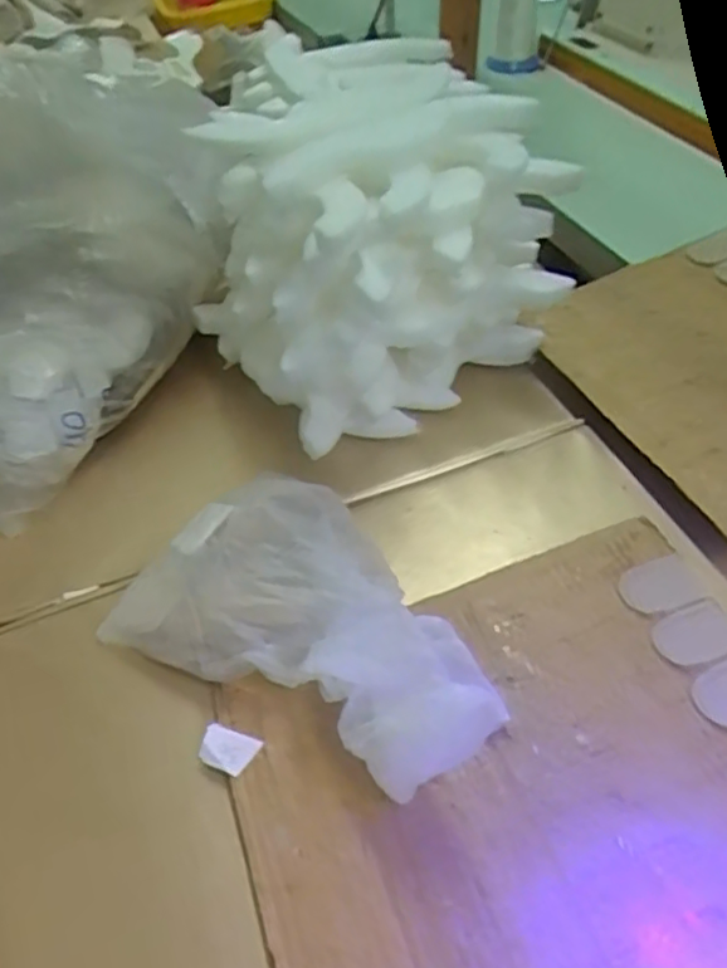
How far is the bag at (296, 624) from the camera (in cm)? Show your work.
Edge pixels: (170, 542), (503, 724)
Real size ~ 20.9 cm
Size in the image = sqrt((503 - 170)**2 + (724 - 542)**2) = 379 px
Focal length ~ 750 px
Depth = focal length * real size / size in the image = 750 * 20.9 / 379 = 41.4 cm
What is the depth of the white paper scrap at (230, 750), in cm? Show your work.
Edge pixels: (202, 737), (254, 758)
Real size ~ 2.9 cm
Size in the image = sqrt((254 - 202)**2 + (758 - 737)**2) = 56 px
Depth = focal length * real size / size in the image = 750 * 2.9 / 56 = 38.8 cm
